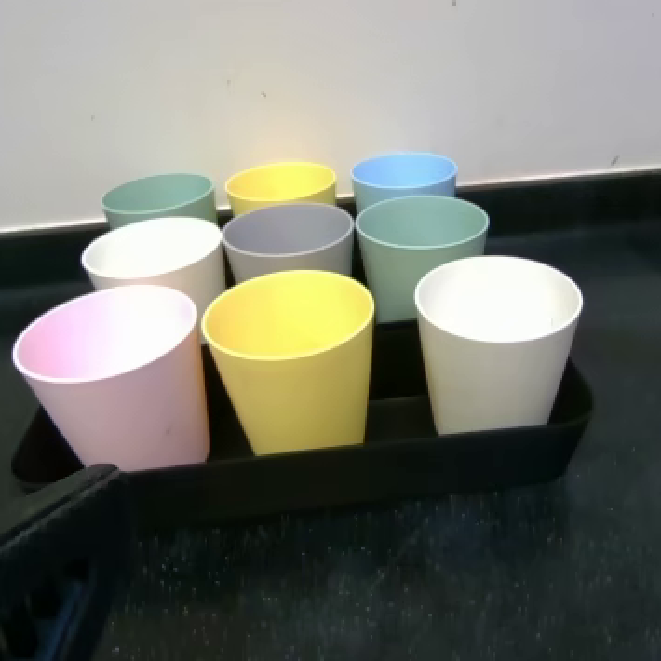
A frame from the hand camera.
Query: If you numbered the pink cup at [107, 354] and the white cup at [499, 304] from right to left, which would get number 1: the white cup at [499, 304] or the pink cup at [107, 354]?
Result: the white cup
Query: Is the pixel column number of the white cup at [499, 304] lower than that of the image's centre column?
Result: no
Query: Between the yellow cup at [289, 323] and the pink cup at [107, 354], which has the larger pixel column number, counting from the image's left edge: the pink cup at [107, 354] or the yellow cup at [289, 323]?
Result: the yellow cup
